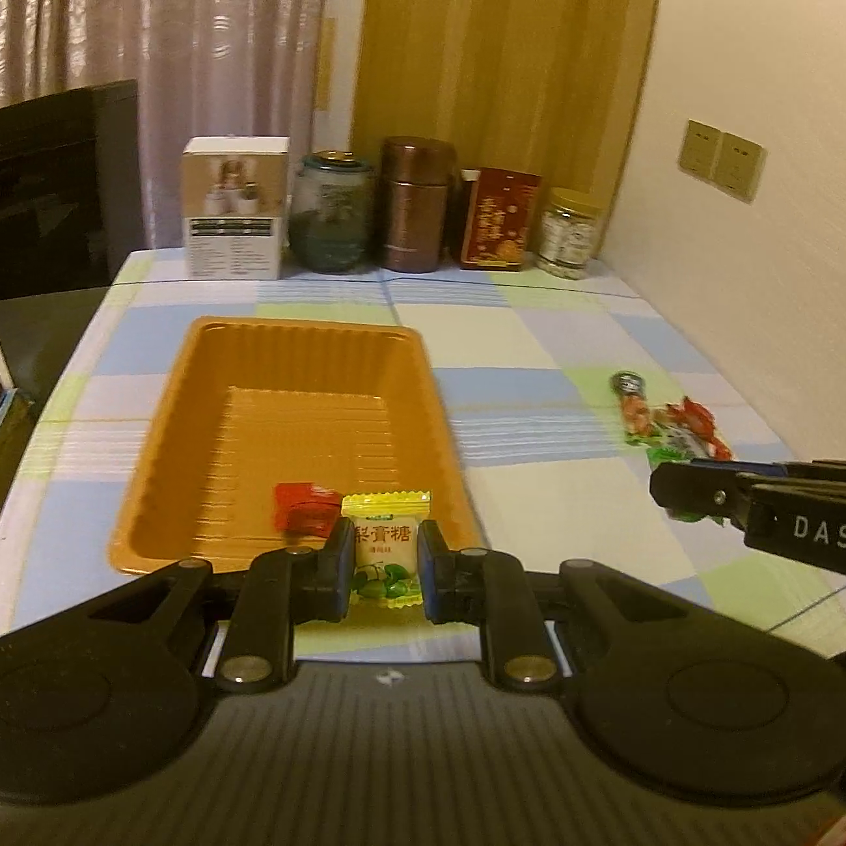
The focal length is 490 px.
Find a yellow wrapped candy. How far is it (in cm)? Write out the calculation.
Pixel: (387, 547)
Opposite edges: (385, 492), (385, 606)
Size in the image = 606 - 492 = 114 px
Real size ≈ 3.6 cm
Distance = focal length * real size / size in the image = 490 * 3.6 / 114 = 15.5 cm
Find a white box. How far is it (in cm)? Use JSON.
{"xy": [236, 205], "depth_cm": 55.8}
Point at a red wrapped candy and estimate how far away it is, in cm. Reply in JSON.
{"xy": [304, 508], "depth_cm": 32.4}
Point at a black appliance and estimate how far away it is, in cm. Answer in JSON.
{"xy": [51, 189], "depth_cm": 61.7}
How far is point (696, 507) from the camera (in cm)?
15.2
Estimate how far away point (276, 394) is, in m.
0.45
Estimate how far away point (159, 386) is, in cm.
44.0
